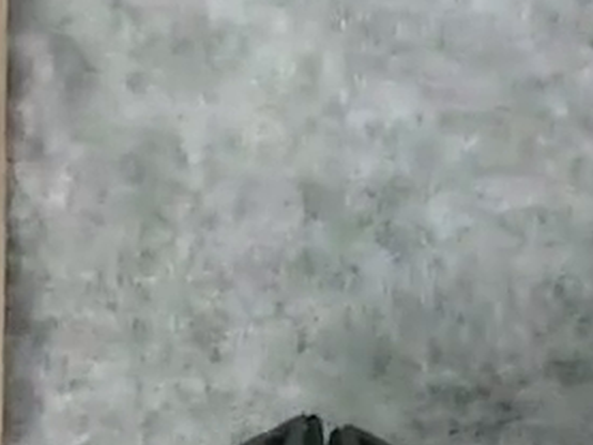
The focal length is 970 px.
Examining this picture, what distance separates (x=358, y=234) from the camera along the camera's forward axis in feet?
0.49

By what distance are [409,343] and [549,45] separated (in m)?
0.05

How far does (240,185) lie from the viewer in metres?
0.15

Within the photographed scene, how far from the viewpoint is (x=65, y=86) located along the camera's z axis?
15.7 cm

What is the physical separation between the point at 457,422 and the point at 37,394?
63 mm

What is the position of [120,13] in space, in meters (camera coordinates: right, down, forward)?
(-0.028, -0.033, 0.159)

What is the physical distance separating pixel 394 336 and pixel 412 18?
5.2 centimetres

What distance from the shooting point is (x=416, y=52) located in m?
0.16

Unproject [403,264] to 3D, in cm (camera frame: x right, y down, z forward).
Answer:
(1.7, 0.6, 14.9)

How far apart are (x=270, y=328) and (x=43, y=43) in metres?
0.06

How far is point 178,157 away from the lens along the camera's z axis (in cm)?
15.4

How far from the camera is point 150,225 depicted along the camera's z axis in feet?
0.50

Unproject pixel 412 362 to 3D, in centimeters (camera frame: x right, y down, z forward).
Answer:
(1.8, 2.1, 14.6)

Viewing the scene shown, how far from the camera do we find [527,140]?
0.15 meters

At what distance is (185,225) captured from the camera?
15.2cm

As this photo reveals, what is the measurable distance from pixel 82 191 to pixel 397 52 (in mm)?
54

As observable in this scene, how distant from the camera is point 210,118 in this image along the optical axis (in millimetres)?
155
